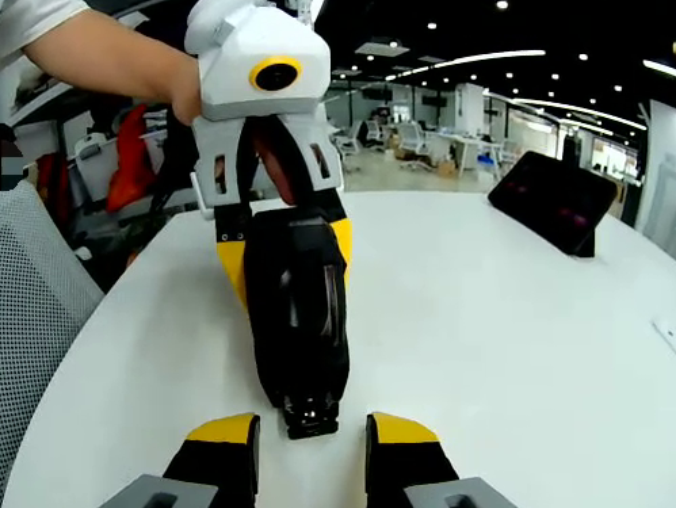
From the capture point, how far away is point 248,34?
0.107 metres

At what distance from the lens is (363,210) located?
0.413 metres

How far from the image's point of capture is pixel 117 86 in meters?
0.175

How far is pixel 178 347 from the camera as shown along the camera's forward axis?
168 millimetres

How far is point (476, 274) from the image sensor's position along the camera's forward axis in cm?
25.7

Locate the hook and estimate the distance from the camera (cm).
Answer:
(309, 417), 11.7 cm

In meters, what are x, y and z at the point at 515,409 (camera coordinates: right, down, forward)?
(0.105, 0.086, 0.125)

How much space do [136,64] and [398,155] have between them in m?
4.792

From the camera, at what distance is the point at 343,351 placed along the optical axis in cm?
12.5

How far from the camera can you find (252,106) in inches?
5.88

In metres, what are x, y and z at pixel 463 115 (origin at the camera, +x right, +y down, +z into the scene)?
(2.414, -2.618, 4.614)

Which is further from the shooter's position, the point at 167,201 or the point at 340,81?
the point at 340,81

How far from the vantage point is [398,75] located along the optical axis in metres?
4.794

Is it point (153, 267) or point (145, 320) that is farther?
point (153, 267)

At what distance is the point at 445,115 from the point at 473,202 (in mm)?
5489

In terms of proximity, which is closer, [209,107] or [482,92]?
[209,107]

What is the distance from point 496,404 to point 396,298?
0.114 meters

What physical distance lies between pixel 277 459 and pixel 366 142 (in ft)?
17.788
